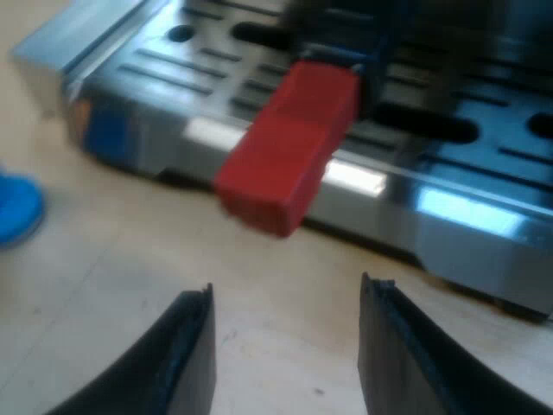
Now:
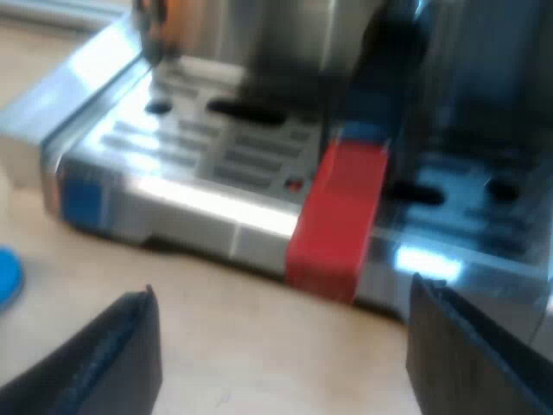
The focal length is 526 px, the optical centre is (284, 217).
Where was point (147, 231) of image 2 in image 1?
[163, 164]
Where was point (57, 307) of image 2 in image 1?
[77, 236]
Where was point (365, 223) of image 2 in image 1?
moved
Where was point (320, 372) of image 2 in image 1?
[330, 314]
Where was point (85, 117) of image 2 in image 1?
[107, 44]
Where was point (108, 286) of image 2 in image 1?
[126, 218]
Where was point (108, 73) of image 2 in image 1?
out of view
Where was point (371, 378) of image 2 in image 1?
hidden
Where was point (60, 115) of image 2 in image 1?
[82, 42]
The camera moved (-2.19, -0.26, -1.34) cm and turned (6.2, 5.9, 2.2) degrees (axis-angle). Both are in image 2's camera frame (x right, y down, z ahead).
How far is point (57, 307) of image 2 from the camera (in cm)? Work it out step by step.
Same point in image 1: (77, 236)
Lens distortion: small
With the camera's turn undone = (77, 236) rotated by (-6.2, -5.9, -2.2) degrees = (11, 305)
Parallax in x = 11 - 57 = -46 px
Pixels from centre = 11 - 284 = -273 px
Depth = (focal length * move right - pixels from centre * move ahead) / parallax = (526 * (-2.19) - (-273) * (-1.34)) / (-46) = (-1151.94 - 365.82) / (-46) = -1517.76 / (-46) = 33.0 cm
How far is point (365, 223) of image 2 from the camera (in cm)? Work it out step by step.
Same point in image 1: it moved, so can't triangulate
Estimated depth ≈ 17.4 cm
